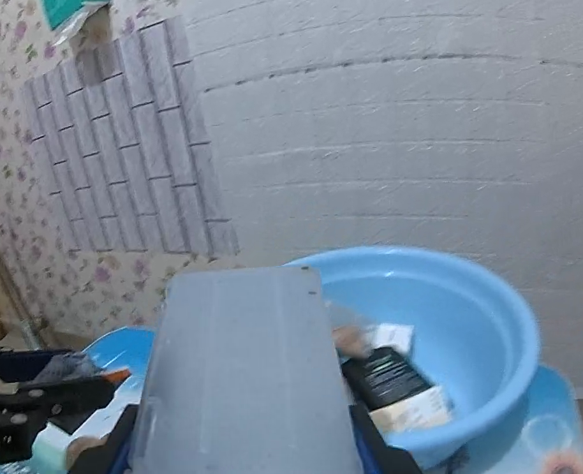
Operator: camera to the frosted plastic box at (243, 427) distance pls
Give it in cm. Roughly is fine. Say it as you would aloud.
Robot: ten centimetres
Operator: Let me know the depth of pixel (275, 196). Give it in cm. Roughly is fine. Say it as you would aloud.
Robot: eighty-six centimetres
Operator: Pixel (545, 241) is how far from the camera, in cm? Roughly is fine. Say it as you would aloud.
Robot: sixty-eight centimetres
Operator: Tell me if pixel (238, 204) is farther away than pixel (458, 204). Write 1 for yes and 0 for no.
Robot: 1
Operator: what depth is pixel (143, 9) at
Give it in cm. Roughly is fine. Say it as you would aloud.
Robot: seventy-five centimetres
